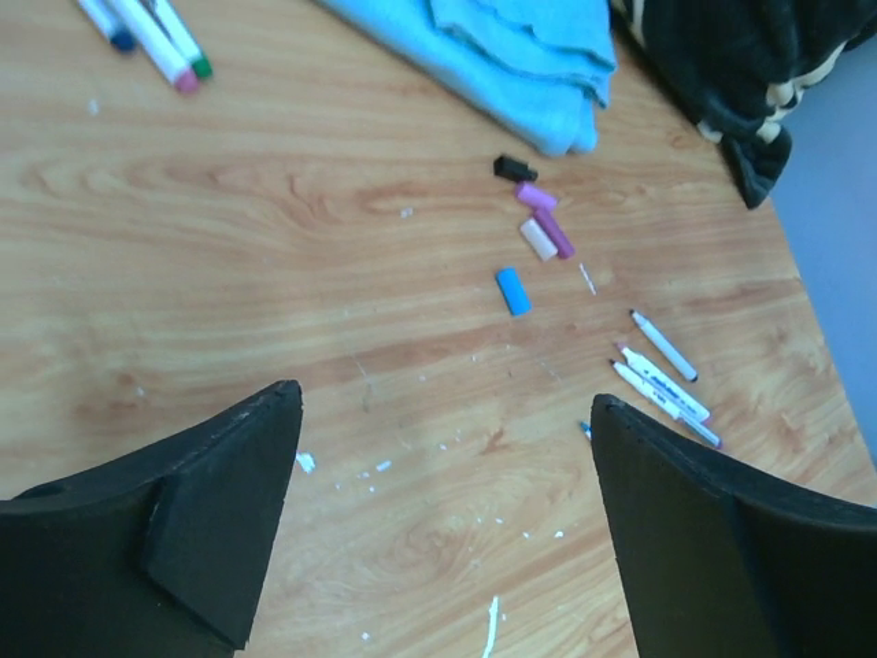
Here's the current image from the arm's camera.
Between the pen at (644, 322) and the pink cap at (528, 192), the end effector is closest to the pink cap.
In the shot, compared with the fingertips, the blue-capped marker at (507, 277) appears higher.
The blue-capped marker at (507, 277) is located 21.3 cm from the end effector's fingertips.
